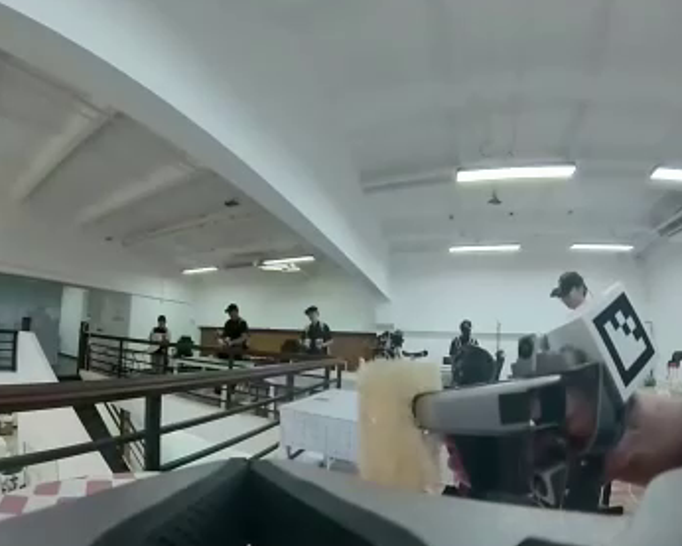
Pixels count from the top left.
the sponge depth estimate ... 0.18 metres.
